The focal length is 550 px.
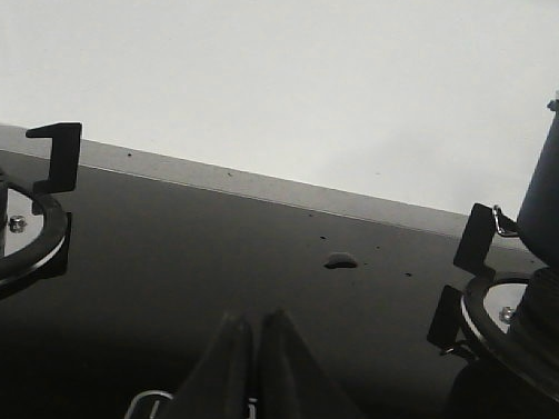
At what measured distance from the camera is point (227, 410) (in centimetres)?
7.6

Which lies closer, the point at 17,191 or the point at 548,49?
the point at 17,191

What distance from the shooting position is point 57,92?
535mm

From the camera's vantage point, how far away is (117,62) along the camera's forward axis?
20.72 inches

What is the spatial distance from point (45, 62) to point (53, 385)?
38.9 cm

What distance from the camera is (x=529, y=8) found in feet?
1.735

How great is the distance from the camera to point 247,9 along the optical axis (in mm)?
514

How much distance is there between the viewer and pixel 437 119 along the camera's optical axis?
563 millimetres

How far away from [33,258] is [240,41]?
0.307 m

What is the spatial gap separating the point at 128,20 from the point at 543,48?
0.401 meters

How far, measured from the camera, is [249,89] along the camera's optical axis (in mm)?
542

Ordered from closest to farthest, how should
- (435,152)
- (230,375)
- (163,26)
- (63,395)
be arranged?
(230,375) → (63,395) → (163,26) → (435,152)

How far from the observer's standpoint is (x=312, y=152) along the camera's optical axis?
57.0 cm

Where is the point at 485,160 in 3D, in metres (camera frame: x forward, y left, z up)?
(0.582, -0.214, 0.051)

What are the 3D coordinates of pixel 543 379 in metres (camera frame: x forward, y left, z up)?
(0.301, -0.140, -0.090)

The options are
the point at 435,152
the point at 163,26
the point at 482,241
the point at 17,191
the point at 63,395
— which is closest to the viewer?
the point at 63,395

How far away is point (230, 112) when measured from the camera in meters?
0.550

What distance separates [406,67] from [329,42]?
8.0cm

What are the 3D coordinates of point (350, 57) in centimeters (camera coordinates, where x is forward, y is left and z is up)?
(53.6, -6.9, 14.9)

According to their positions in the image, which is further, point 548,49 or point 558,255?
point 548,49

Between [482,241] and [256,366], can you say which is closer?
[256,366]

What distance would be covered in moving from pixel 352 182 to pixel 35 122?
1.091ft

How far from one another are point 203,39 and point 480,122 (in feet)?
0.953
